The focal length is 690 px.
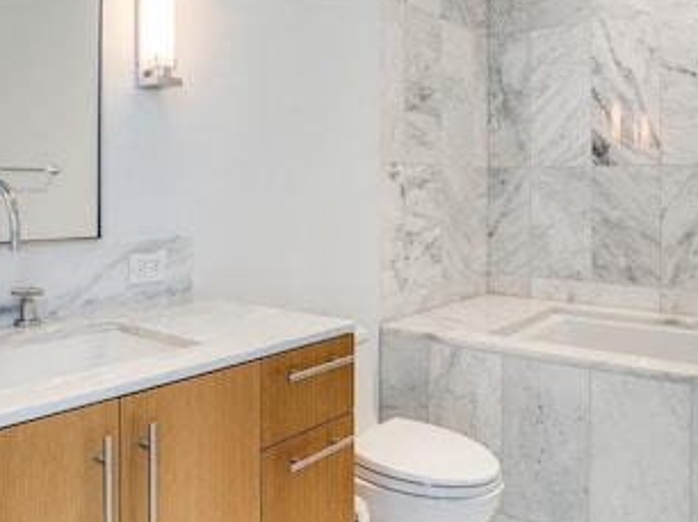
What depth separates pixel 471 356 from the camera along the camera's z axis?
2.59 m

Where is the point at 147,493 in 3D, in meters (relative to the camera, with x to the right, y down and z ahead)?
(-0.34, 0.39, 1.24)

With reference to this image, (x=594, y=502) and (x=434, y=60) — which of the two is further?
(x=434, y=60)

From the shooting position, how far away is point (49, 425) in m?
1.10

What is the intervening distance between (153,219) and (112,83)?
1.25ft

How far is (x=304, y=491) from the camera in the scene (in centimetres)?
156

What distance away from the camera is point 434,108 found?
303 centimetres

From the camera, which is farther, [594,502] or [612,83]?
[612,83]

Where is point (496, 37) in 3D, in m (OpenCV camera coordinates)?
(0.75, -1.14, 3.37)

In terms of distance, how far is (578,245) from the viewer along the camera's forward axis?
10.6 feet

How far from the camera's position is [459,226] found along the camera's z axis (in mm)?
3273

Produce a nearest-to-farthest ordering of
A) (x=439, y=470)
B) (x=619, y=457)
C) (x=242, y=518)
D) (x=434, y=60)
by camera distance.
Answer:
1. (x=242, y=518)
2. (x=439, y=470)
3. (x=619, y=457)
4. (x=434, y=60)

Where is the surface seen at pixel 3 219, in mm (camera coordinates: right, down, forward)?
(-787, -101, 1581)

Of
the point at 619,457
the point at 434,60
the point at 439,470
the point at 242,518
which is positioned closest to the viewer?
the point at 242,518

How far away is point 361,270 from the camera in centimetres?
264

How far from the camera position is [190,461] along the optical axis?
1.31 meters

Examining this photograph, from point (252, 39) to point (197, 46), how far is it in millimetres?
225

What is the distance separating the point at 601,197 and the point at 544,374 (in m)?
1.10

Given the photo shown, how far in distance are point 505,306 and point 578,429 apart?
918mm

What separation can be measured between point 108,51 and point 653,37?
2.34 m

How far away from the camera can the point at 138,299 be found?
6.06 feet

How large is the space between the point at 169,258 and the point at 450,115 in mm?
1709

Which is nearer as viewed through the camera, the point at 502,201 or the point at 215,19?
the point at 215,19
